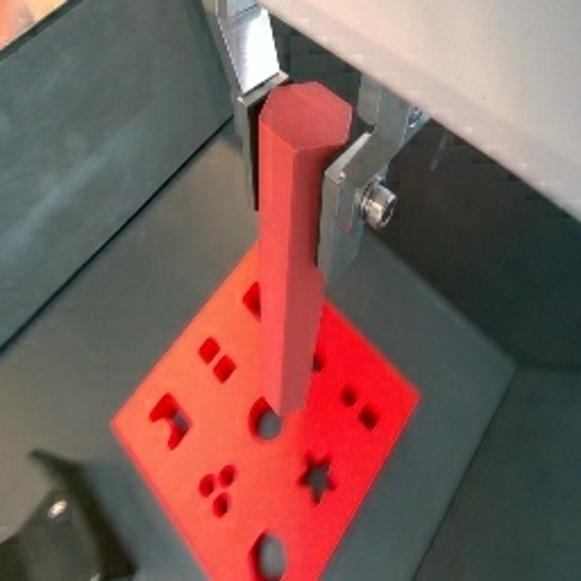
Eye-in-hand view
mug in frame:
false
board position in the image:
273,432
distance camera to the spot at 504,253:
37 cm
